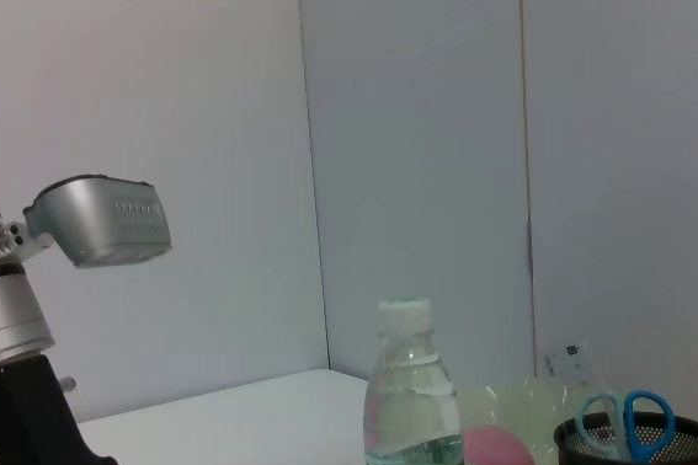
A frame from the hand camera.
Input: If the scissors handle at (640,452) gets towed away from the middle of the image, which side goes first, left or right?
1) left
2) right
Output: 2
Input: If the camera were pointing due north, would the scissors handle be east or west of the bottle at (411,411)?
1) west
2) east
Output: 2
